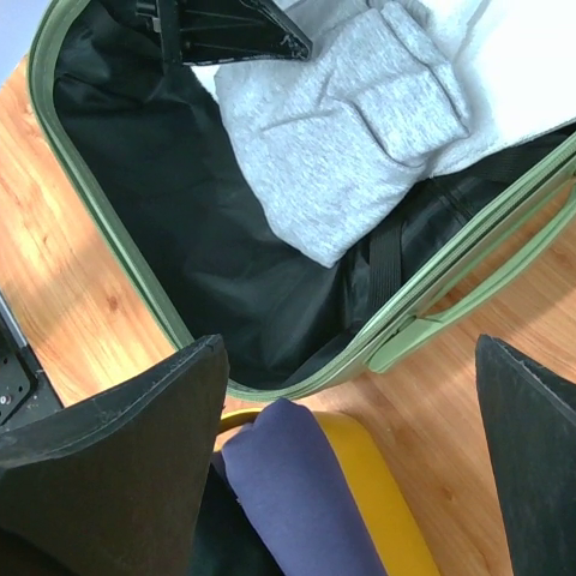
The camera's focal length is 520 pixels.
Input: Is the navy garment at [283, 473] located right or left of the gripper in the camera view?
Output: left
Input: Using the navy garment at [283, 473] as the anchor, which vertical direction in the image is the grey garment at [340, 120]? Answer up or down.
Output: up
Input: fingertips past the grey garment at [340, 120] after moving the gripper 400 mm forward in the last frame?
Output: yes
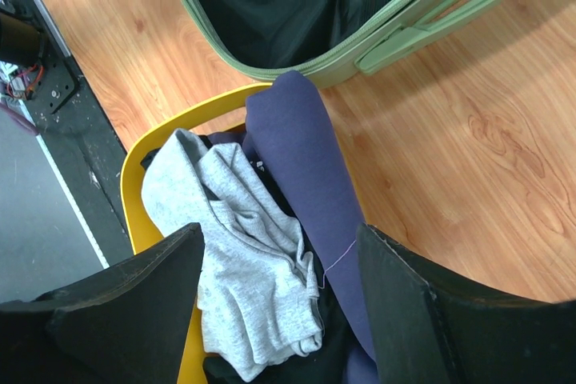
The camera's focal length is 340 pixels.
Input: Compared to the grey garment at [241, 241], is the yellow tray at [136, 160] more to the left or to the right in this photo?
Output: left
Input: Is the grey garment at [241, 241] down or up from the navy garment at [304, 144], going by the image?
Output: down
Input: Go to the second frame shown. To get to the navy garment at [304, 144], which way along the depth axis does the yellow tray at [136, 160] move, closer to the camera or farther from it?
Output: closer
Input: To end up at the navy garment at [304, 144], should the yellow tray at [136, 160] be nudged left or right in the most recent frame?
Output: right
